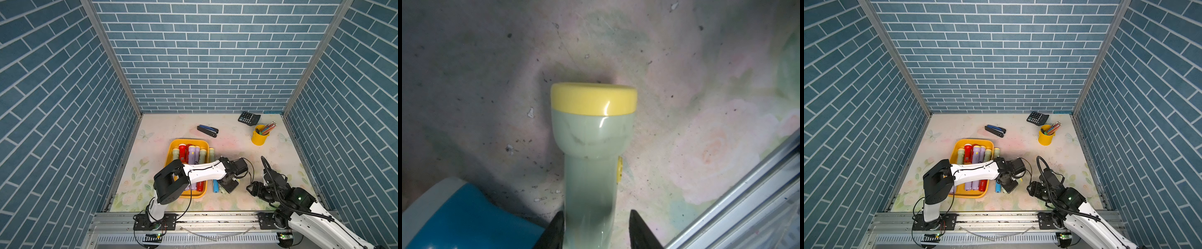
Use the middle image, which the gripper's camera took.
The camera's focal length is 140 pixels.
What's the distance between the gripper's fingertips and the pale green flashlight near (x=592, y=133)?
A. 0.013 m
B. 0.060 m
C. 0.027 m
B
